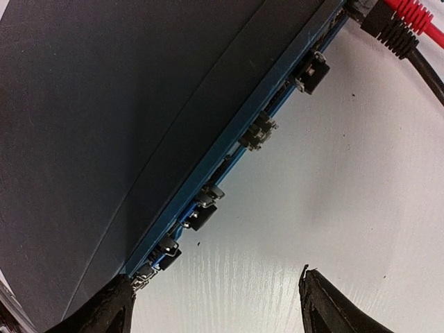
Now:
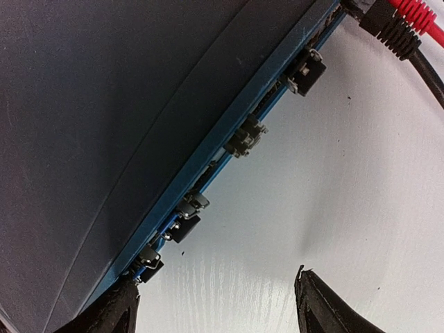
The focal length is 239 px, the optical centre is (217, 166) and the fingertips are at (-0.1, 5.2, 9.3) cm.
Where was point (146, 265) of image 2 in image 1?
[166, 253]
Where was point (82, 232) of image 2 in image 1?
[105, 223]
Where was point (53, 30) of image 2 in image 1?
[73, 33]
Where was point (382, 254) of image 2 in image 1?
[387, 243]
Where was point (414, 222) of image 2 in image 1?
[418, 212]
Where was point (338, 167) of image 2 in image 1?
[344, 160]
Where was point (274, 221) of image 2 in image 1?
[284, 211]
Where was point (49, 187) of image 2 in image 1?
[72, 181]
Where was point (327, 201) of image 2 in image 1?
[333, 192]
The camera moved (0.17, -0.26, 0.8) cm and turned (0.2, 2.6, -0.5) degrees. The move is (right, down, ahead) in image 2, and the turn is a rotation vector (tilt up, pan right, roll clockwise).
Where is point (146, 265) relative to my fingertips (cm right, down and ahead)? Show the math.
In image 1: (166, 253)
Lens distortion: too large to triangulate
Estimated depth ≈ 8.8 cm
Right of the camera ≈ -2.8 cm
Down from the camera ≈ 4.0 cm
From the fingertips = (right, down, depth) - fingertips = (-2.8, 4.0, 8.8) - (-0.1, 5.2, 9.3) = (-2.7, -1.2, -0.5) cm
Between the fingers? maybe
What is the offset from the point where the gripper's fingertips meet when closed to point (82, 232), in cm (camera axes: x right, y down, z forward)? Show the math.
In image 1: (105, 223)
Lens distortion: too large to triangulate
Estimated depth ≈ 8.9 cm
Right of the camera ≈ -5.8 cm
Down from the camera ≈ 2.8 cm
From the fingertips = (right, down, depth) - fingertips = (-5.8, 2.8, 8.9) - (-0.1, 5.2, 9.3) = (-5.7, -2.4, -0.4) cm
Between the fingers? no
